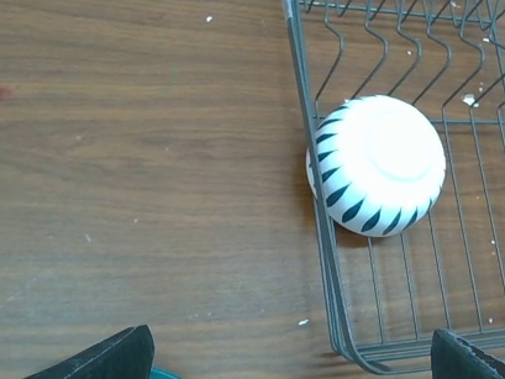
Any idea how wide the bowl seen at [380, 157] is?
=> 0.098 m
